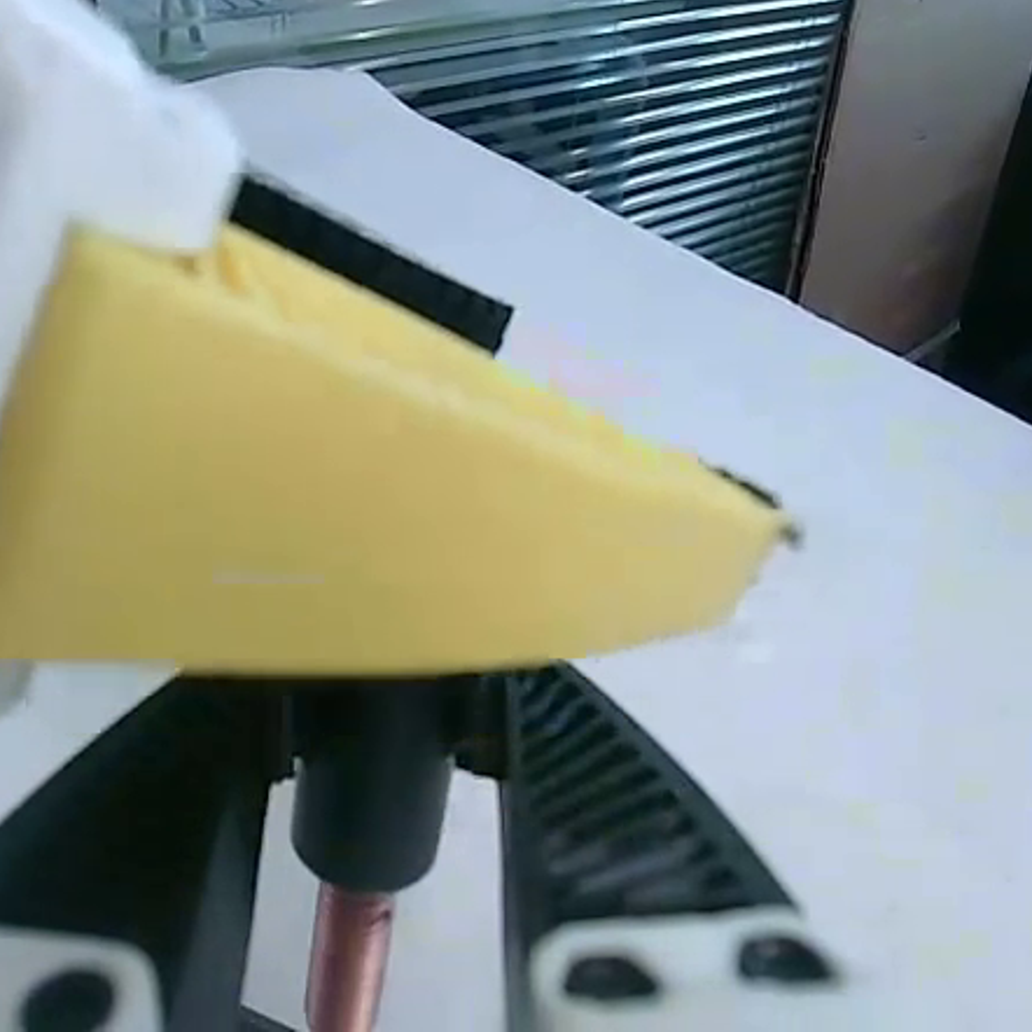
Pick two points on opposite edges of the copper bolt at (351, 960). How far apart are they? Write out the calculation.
True size: about 1.0 cm
Endpoints: (312, 956), (386, 965)
Size in pixels = sqrt((386 - 312)^2 + (965 - 956)^2) = 75 px
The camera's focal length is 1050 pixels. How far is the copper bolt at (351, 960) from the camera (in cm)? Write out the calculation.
Distance from the camera = focal length * true size / size in pixels = 1050 * 1.0 / 75 = 14.0 cm
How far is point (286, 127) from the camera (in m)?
0.664
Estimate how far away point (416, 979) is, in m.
0.245
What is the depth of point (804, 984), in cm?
7.3
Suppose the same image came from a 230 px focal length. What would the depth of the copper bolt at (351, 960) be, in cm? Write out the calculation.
Distance from the camera = focal length * true size / size in pixels = 230 * 1.0 / 75 = 3.1 cm
